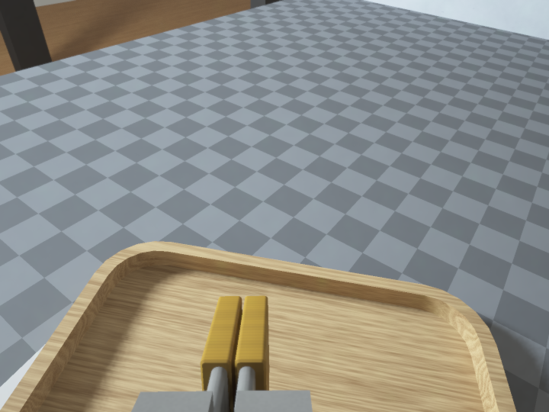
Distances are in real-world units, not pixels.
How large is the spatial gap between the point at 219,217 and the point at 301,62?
328mm

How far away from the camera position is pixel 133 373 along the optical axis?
185mm

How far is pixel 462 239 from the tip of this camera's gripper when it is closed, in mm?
213

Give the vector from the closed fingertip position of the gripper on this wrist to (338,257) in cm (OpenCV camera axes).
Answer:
(5.1, -0.5, 13.8)

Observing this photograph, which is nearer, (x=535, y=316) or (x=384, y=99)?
(x=535, y=316)

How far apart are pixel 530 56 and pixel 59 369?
0.725 metres

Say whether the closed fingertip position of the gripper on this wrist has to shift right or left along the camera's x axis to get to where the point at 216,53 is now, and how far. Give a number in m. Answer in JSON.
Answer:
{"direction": "left", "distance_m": 0.071}

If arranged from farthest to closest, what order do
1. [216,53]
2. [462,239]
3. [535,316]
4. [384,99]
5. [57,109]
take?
[216,53] → [384,99] → [57,109] → [462,239] → [535,316]

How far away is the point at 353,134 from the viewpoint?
38.3 cm

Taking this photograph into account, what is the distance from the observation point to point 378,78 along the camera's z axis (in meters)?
0.498

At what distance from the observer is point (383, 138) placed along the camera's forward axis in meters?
0.380

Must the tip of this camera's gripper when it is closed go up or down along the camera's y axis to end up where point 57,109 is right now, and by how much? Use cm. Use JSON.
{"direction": "up", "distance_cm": 13.5}

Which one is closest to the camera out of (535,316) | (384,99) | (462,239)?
(535,316)

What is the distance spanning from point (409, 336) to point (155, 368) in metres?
0.132

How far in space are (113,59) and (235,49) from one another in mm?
163

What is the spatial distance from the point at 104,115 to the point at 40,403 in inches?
11.11

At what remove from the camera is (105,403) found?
0.174 m

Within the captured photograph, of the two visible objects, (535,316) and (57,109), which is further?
(57,109)

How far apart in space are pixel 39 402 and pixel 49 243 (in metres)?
0.109

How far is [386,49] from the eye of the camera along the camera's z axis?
0.590 meters

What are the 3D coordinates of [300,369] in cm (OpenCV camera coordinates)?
(1.3, 8.1, 19.1)

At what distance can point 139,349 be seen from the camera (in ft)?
0.638

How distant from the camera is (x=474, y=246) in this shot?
271 millimetres

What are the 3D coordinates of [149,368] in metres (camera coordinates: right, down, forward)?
(-0.060, 0.078, 0.187)

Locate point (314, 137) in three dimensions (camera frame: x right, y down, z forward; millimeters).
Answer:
(39, -66, 373)

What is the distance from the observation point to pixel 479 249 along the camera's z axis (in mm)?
269
